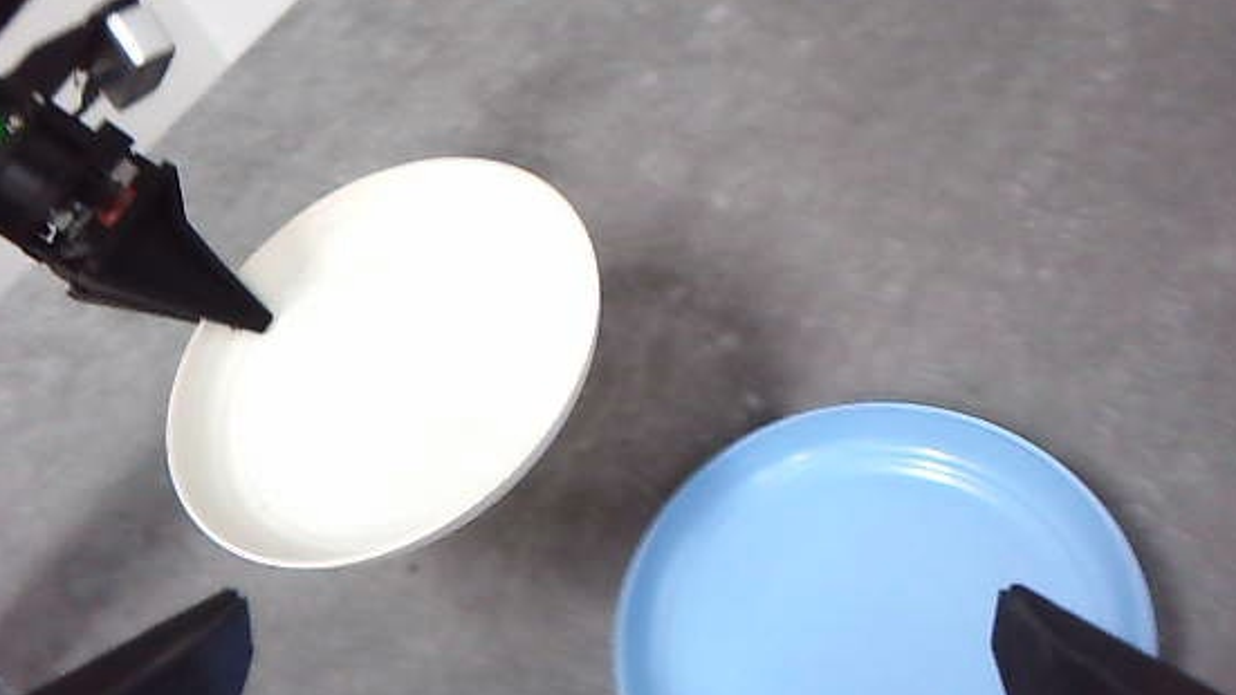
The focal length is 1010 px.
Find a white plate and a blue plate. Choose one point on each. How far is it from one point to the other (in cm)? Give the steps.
White plate: pixel (416, 371), depth ≈ 43.8 cm
Blue plate: pixel (810, 689), depth ≈ 39.8 cm
Gap across the image ≈ 20.6 cm
Depth gap = 43.8 - 39.8 = 4.0 cm
Total distance = sqrt(gap across the image^2 + depth gap^2) = sqrt(20.6^2 + 4.0^2) = 21.0 cm
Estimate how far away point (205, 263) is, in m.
0.442
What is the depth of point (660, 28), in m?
0.686
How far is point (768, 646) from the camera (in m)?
0.413
